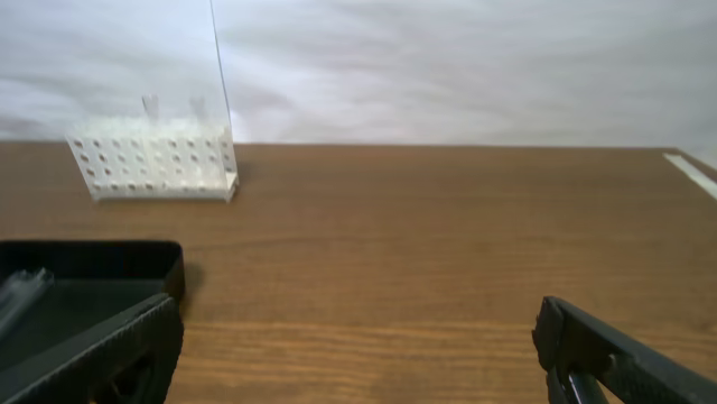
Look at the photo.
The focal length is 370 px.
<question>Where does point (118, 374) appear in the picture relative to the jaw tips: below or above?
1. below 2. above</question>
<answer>1.</answer>
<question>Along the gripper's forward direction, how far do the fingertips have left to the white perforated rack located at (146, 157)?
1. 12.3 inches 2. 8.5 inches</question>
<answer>1.</answer>
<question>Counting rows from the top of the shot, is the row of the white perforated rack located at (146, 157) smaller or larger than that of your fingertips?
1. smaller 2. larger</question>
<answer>1.</answer>
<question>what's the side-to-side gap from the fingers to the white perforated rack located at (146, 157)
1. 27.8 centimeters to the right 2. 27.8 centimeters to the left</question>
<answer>2.</answer>
